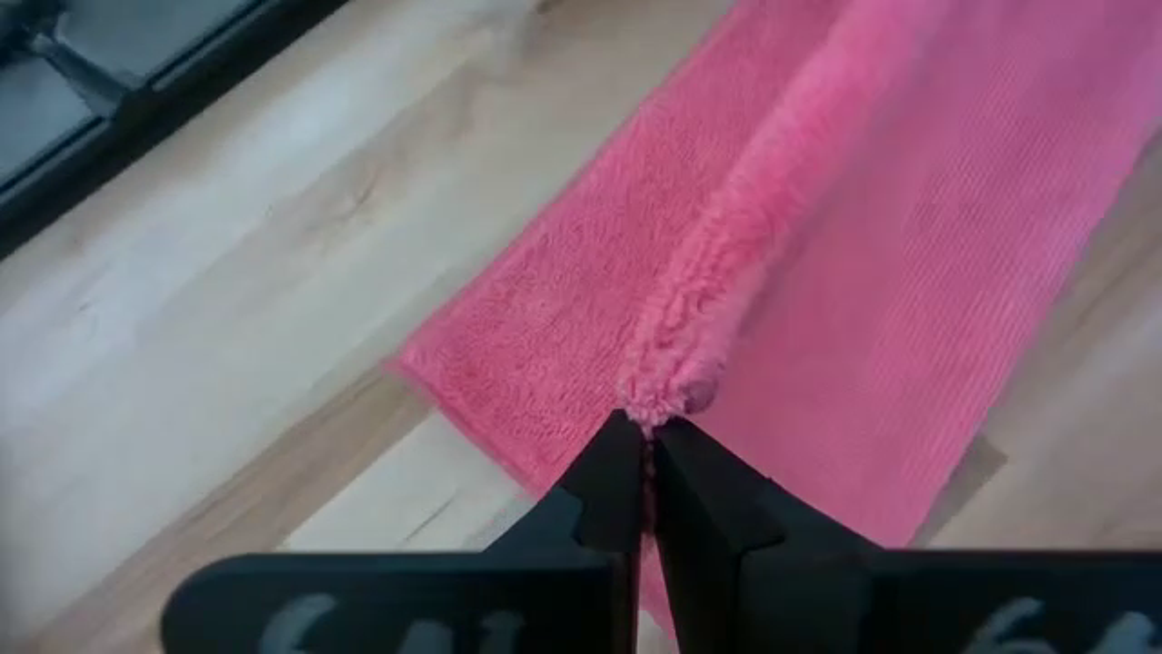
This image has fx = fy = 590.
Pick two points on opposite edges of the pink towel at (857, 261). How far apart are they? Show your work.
True size ≈ 16.4 cm
Edge pixels: (671, 78), (995, 397)
Apparent size = sqrt((995 - 671)^2 + (397 - 78)^2) = 455 px
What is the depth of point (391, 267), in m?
0.234
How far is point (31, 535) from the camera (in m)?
0.220
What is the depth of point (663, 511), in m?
0.089
